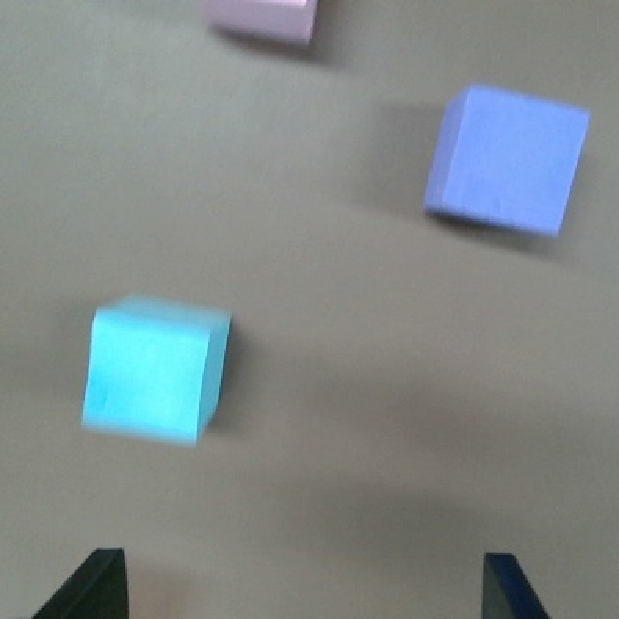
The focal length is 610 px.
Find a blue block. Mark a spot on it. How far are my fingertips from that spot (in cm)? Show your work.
Where the fingertips would meet: pixel (310, 566), depth: about 16.4 cm
Blue block: pixel (508, 146), depth: about 29.4 cm
Forward = object depth - fingertip depth = 29.4 - 16.4 = 13.0 cm
Right of the fingertips: about 8.8 cm
Down from the fingertips: about -15.7 cm
Total distance = sqrt(forward^2 + right^2 + down^2) = sqrt(13.0^2 + 8.8^2 + (-15.7)^2) = 22.2 cm
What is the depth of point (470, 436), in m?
0.390
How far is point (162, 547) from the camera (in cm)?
40.5
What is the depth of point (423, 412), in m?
0.387
